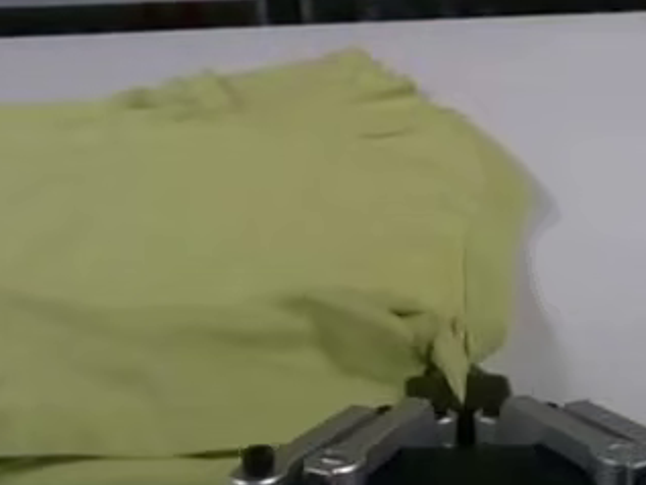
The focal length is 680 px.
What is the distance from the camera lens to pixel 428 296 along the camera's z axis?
0.282m

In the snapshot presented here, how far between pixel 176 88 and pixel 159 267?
20.4 cm

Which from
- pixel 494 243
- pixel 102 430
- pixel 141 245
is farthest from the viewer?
pixel 141 245

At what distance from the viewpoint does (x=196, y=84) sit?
492 mm

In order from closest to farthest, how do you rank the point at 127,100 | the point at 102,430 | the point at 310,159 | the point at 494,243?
1. the point at 102,430
2. the point at 494,243
3. the point at 310,159
4. the point at 127,100

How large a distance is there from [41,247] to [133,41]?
30.3 centimetres

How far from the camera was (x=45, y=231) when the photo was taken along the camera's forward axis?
368 mm

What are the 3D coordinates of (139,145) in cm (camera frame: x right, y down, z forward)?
(-10.9, -5.9, 43.8)

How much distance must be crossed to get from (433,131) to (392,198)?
0.253 ft

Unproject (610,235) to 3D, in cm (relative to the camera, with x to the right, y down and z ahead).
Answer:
(14.0, -0.3, 31.2)

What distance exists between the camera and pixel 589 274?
0.290 meters

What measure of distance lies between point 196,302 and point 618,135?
0.874ft

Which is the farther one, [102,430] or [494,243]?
[494,243]

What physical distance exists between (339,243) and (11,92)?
1.070 ft

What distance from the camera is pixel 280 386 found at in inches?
10.08

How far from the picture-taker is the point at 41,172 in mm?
422

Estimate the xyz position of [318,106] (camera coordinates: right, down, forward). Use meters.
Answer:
(-0.001, -0.090, 0.459)

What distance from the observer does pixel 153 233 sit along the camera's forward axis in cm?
35.4

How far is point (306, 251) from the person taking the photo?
0.325 m

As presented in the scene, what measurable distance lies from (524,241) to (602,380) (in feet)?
0.301

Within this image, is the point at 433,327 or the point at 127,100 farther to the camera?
the point at 127,100

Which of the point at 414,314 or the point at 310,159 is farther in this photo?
the point at 310,159

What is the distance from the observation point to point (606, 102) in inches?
16.81
